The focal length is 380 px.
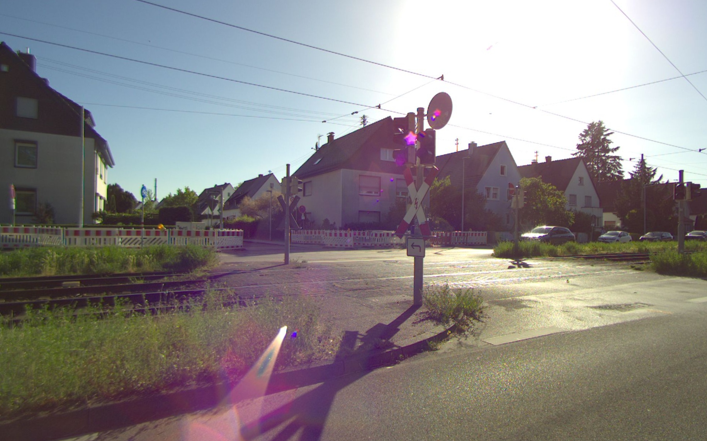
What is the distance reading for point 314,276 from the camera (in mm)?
9428

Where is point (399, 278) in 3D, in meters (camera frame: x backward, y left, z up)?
(-9.26, -1.11, -1.36)

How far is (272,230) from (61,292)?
28.2m

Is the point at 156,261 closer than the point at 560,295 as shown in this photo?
No

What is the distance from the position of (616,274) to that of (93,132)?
2890 cm

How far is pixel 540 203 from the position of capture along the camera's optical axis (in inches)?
1580

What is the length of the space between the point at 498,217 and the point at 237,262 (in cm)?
3042

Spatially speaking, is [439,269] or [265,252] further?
[265,252]

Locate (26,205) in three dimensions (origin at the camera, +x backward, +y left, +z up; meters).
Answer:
(-23.50, 19.85, 0.89)

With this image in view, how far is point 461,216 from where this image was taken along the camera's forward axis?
38.0 meters

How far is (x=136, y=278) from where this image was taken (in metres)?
9.41

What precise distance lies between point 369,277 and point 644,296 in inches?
230

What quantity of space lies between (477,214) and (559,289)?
29.0 meters

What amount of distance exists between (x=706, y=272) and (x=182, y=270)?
1609 cm

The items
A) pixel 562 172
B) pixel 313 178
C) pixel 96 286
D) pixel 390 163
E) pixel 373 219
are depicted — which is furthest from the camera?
pixel 562 172

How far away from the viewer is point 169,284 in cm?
840

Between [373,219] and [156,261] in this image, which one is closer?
[156,261]

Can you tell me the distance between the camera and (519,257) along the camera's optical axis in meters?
15.8

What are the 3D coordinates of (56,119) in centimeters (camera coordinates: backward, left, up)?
(-2401, 1842, 605)

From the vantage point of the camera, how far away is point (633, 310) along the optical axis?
6498mm

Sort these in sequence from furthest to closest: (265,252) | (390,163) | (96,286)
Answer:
(390,163), (265,252), (96,286)

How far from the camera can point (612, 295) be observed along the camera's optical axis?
779 cm

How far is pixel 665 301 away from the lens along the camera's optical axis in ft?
23.6
